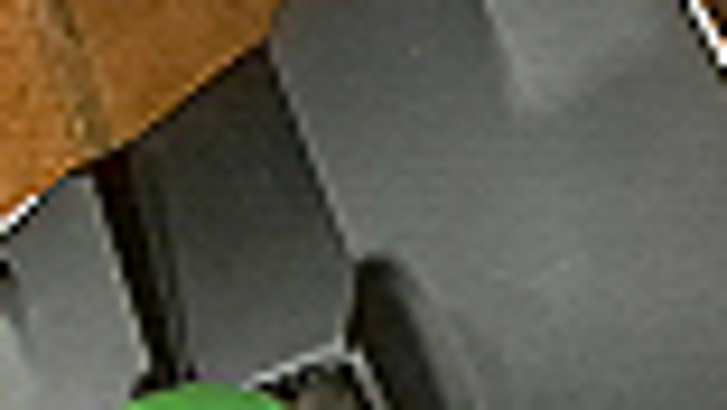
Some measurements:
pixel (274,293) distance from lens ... 58 centimetres
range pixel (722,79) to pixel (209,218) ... 36 centimetres
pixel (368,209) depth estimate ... 51 centimetres
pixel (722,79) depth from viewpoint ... 43 centimetres
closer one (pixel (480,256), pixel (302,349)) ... pixel (480,256)
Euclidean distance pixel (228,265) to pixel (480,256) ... 21 centimetres
